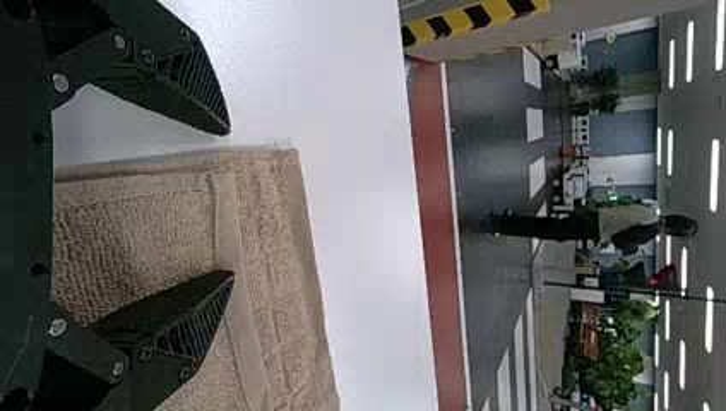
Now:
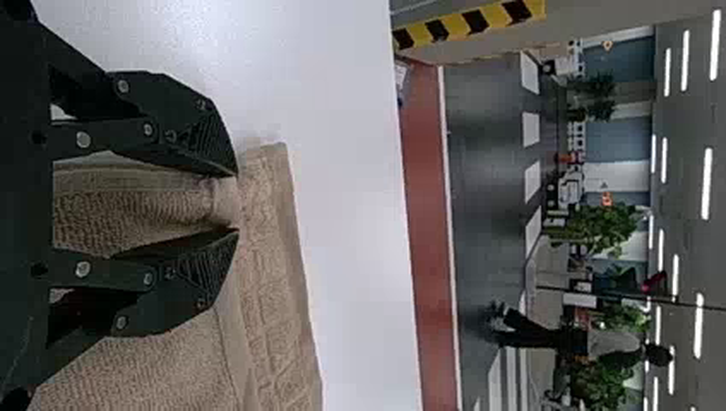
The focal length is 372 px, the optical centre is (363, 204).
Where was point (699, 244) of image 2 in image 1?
[708, 236]
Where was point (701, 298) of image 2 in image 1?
[711, 291]
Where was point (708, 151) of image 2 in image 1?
[714, 143]
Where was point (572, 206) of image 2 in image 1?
[578, 201]
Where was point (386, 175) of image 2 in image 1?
[398, 173]
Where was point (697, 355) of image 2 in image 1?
[709, 349]
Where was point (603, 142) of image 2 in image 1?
[608, 136]
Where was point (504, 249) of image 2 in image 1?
[510, 245]
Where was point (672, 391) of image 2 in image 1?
[683, 386]
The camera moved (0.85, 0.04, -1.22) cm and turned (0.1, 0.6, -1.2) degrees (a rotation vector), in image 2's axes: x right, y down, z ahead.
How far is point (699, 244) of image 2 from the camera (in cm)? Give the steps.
In image 1: (708, 236)
Lens distortion: small
Without the rotation = (708, 236) rotated by (-0.1, -0.6, 1.2) degrees = (700, 243)
Shift in x = 700 − 699 = 1 px, too small to triangulate
Estimated depth ≈ 683.1 cm
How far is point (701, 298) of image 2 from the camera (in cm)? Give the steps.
In image 1: (711, 291)
Lens distortion: small
Without the rotation = (711, 291) rotated by (-0.1, -0.6, 1.2) degrees = (702, 298)
Shift in x = 702 − 701 = 1 px, too small to triangulate
Estimated depth ≈ 674.6 cm
